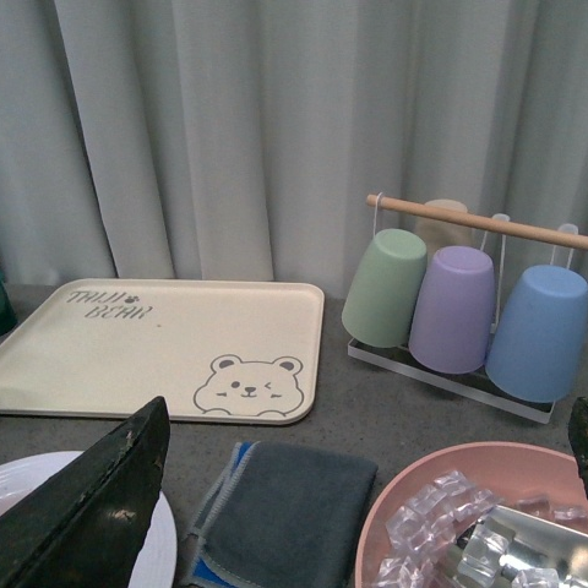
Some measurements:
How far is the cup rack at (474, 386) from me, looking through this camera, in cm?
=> 50.8
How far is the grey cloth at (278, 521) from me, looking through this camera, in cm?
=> 37.5
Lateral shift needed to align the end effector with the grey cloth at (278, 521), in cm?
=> left: 4.0
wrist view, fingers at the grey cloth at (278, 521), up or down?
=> down
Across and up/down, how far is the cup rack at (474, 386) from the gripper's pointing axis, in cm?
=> right: 15.3, down: 26.3
